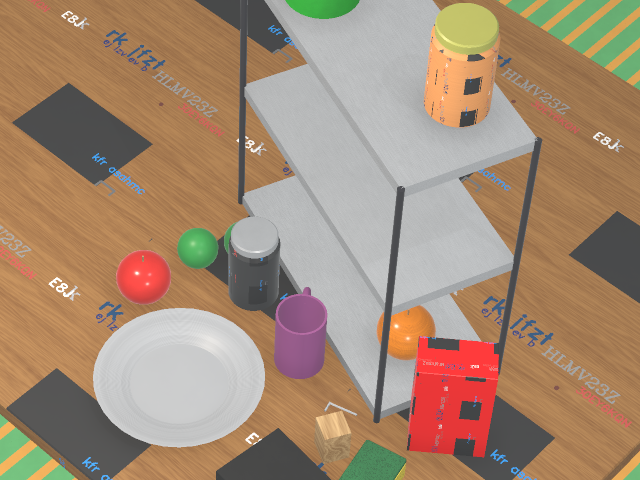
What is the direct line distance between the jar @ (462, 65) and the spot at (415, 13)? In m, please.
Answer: Approx. 0.23 meters
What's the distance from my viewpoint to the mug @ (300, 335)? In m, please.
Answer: Approx. 2.64 meters
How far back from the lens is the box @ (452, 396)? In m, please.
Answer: Approx. 2.54 meters
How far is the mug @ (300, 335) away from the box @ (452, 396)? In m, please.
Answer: Approx. 0.22 meters
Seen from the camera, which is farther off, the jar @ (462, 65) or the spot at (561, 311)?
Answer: The spot at (561, 311)
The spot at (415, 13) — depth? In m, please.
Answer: Approx. 2.50 meters
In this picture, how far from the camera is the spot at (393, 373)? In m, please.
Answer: Approx. 2.70 meters
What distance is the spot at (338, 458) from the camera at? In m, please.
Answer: Approx. 2.63 meters
